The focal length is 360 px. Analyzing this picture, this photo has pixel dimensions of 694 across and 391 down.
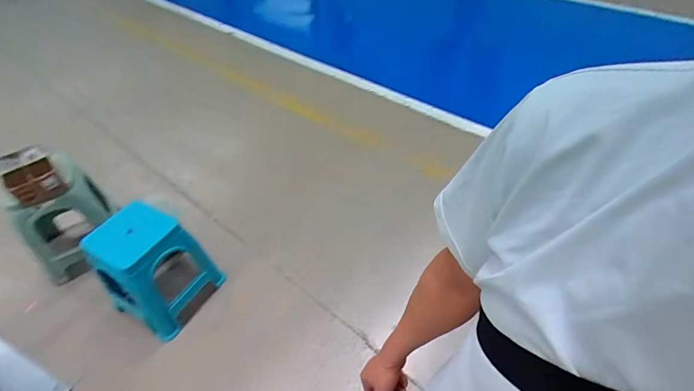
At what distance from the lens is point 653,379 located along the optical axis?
0.183m

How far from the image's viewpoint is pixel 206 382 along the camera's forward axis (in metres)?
1.399

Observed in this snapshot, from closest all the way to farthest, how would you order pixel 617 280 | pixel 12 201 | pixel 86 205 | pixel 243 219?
pixel 617 280, pixel 12 201, pixel 86 205, pixel 243 219

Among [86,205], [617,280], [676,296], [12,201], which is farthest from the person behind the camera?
[86,205]

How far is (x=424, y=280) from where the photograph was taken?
1.737 ft

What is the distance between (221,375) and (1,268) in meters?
1.138

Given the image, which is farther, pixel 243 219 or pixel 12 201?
pixel 243 219

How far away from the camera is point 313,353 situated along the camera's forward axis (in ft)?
4.803

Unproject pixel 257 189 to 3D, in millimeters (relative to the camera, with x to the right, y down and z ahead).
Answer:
(-494, -35, 2018)

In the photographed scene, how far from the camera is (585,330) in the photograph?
21.0 cm

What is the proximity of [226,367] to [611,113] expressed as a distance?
155.7 cm

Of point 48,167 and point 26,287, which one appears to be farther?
point 26,287

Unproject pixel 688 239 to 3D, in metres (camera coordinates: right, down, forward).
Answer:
(0.165, 0.021, 0.176)

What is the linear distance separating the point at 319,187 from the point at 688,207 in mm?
1910

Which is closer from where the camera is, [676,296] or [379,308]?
[676,296]

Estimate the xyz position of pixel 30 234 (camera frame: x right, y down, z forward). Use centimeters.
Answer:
(-130.6, 16.2, 150.7)

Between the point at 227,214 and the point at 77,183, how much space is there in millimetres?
690

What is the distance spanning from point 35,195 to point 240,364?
1.040 m

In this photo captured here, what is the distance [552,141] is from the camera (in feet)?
0.794

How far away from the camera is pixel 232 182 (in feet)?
6.494

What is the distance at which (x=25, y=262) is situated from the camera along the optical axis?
65.72 inches

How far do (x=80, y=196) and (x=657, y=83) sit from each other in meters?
1.991

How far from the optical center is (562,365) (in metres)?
0.224
